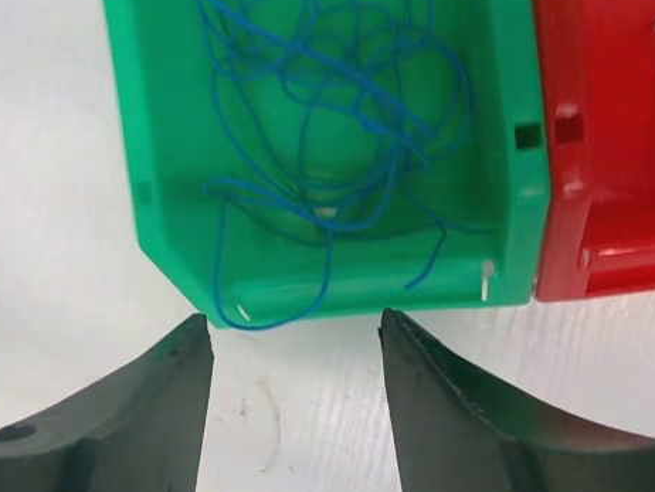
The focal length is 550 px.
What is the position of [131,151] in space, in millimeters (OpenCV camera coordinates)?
(-61, -30, 170)

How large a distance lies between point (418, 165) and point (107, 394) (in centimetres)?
16.7

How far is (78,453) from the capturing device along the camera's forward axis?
0.060 m

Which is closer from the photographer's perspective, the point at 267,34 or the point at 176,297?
the point at 267,34

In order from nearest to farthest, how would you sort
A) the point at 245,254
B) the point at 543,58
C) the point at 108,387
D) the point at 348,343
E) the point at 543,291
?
the point at 108,387 < the point at 543,58 < the point at 543,291 < the point at 245,254 < the point at 348,343

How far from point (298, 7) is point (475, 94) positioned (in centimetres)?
8.2

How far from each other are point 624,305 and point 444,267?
8.9cm

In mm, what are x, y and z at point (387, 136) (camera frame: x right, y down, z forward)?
(24, -45, 229)

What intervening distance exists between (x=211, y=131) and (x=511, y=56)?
115 millimetres

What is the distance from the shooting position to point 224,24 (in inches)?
9.21

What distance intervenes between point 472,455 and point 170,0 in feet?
0.595

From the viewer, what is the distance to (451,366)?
0.103 m

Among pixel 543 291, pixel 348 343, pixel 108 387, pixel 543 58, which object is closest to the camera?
pixel 108 387

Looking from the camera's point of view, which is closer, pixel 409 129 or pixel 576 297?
pixel 576 297

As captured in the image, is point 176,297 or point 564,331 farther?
point 176,297

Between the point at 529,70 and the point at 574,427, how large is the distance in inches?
4.06

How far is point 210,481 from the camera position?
26.6 centimetres

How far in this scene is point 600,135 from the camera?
0.210 m

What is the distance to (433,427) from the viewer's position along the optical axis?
91 millimetres

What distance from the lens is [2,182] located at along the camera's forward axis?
269 millimetres

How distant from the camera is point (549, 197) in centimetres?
15.3

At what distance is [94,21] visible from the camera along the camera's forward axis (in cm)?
25.1

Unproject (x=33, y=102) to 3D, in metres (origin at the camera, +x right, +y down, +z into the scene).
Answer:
(-0.143, -0.069, 0.261)
